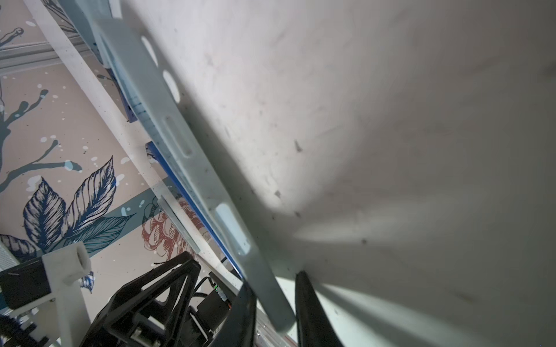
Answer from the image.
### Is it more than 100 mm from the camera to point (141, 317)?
Yes

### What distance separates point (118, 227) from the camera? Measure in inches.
24.5

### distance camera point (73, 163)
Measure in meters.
0.587

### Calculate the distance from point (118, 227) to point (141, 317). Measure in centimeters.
59.0

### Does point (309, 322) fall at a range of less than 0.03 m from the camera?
No

